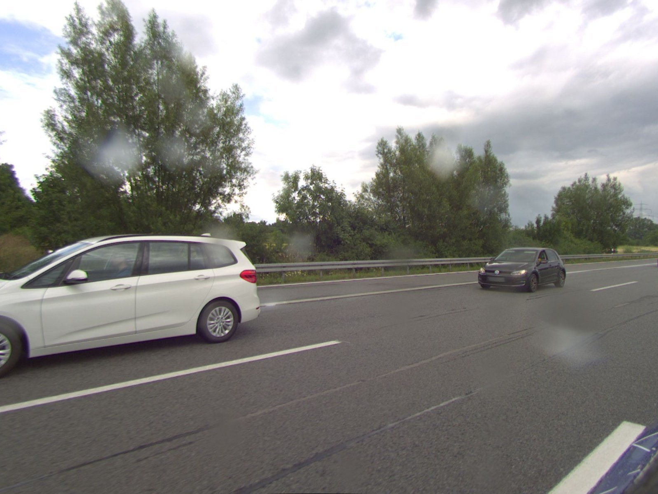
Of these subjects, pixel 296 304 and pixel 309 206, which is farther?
pixel 309 206

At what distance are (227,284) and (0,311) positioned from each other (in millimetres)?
2753

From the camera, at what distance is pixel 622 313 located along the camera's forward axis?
29.8ft

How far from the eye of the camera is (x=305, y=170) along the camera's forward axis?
2500cm

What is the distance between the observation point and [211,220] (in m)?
16.5

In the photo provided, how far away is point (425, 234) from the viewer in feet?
91.5

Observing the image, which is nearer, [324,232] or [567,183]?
[324,232]

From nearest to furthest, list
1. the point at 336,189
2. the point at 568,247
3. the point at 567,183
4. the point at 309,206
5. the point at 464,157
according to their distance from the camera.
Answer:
the point at 309,206
the point at 336,189
the point at 464,157
the point at 568,247
the point at 567,183

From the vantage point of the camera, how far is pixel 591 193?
55.7 metres

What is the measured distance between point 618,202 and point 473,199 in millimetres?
33486

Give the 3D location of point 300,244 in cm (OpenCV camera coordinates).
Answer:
(-164, -14, 2363)

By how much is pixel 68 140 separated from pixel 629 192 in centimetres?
6009

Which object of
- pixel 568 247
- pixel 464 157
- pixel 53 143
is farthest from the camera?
pixel 568 247

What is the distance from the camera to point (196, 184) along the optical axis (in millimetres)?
17475

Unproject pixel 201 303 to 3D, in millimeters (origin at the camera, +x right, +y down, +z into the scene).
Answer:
(-1873, 793, 5957)

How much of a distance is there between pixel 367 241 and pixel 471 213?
12.1 meters

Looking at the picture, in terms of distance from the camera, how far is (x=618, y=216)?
50292 mm

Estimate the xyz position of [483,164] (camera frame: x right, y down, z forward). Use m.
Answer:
(11.90, -6.11, 31.72)

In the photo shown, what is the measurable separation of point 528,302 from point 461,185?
21.2 m

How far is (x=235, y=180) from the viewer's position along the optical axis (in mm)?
17096

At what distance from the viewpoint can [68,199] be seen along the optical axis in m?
14.9

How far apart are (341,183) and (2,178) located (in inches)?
1280

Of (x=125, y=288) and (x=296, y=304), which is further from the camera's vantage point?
(x=296, y=304)
